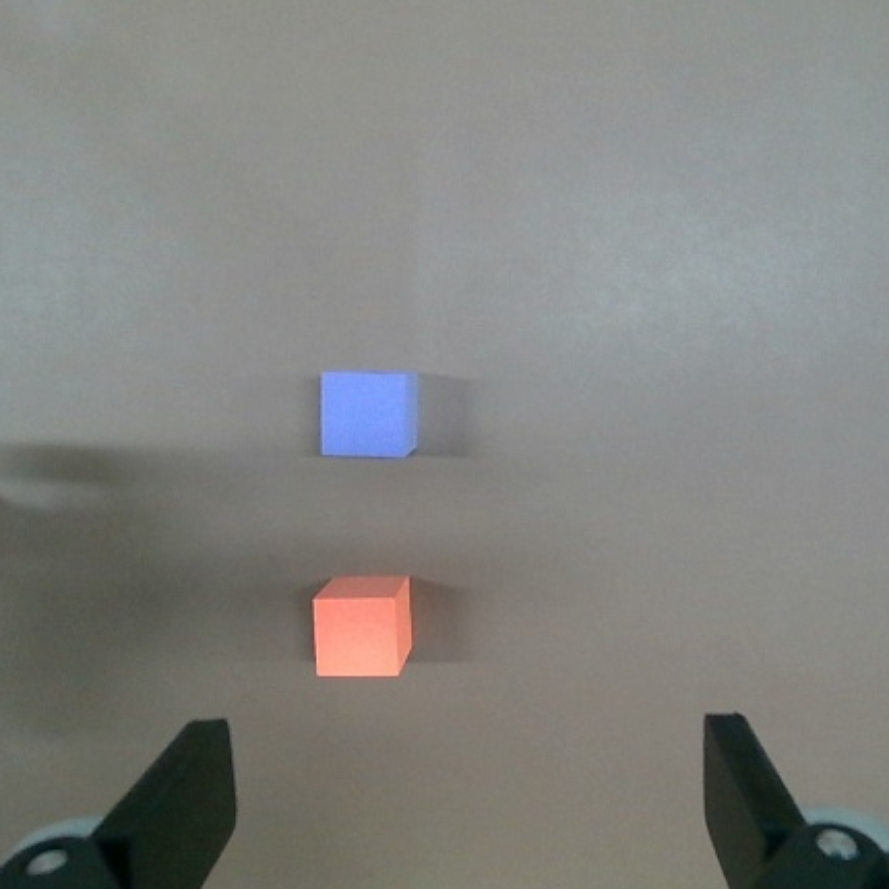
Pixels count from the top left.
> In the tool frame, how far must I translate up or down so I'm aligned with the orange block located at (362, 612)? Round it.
0.12 m down
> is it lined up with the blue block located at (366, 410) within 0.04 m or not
No
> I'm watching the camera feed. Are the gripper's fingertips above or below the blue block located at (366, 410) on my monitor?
Below
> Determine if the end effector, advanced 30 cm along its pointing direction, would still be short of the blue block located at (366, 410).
Yes
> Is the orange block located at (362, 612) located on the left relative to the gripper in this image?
Yes
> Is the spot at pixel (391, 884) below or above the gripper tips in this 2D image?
Below
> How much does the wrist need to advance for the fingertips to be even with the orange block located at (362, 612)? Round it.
0.42 m
